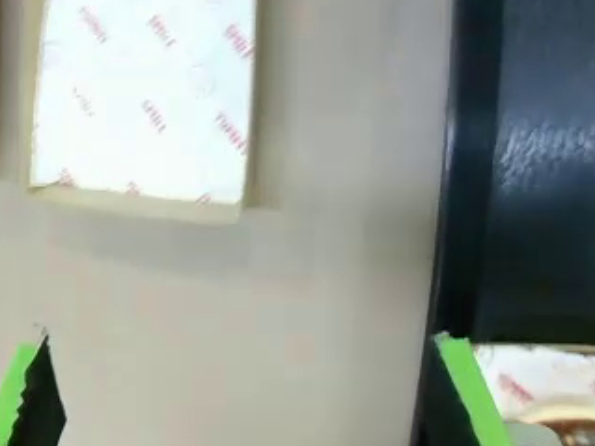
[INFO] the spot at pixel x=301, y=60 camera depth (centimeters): 31
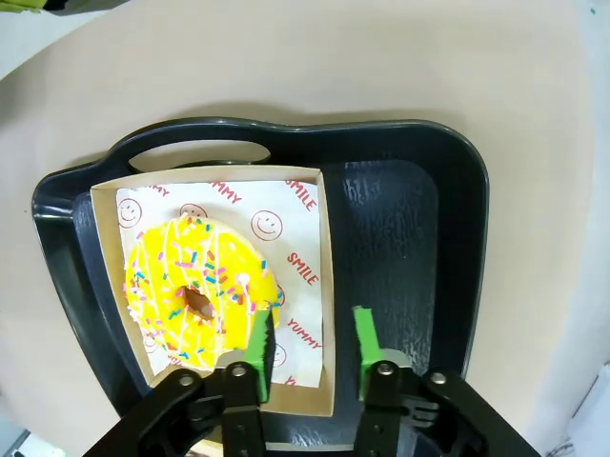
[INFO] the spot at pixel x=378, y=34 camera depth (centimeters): 15
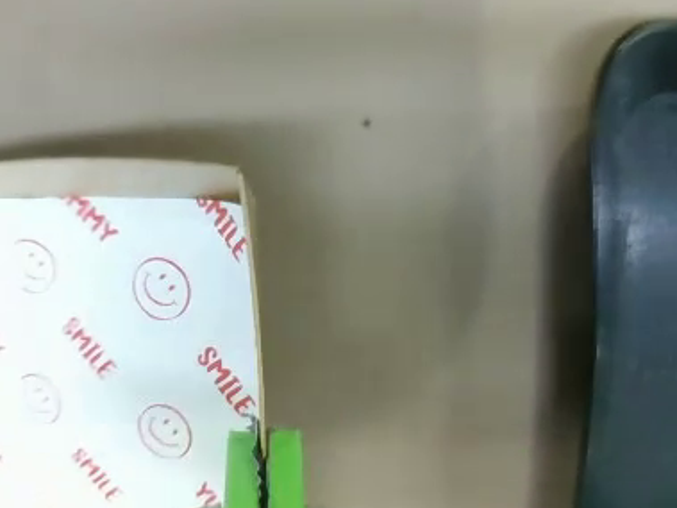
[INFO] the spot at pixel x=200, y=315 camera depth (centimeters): 18
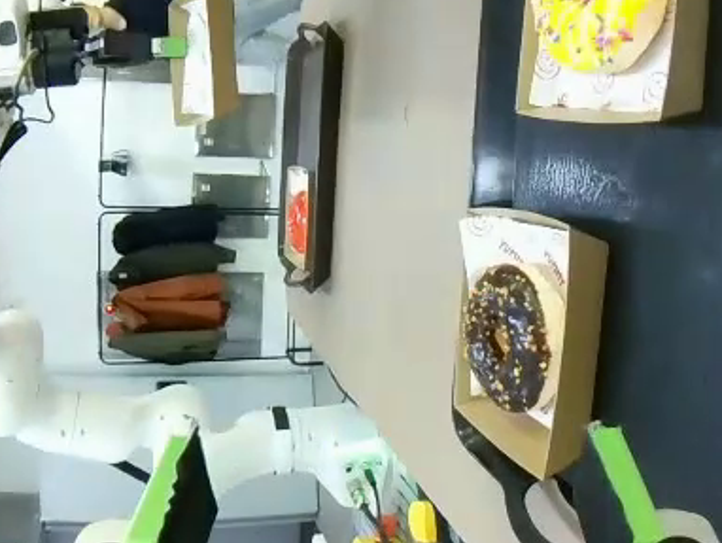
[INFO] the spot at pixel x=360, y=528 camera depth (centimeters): 111
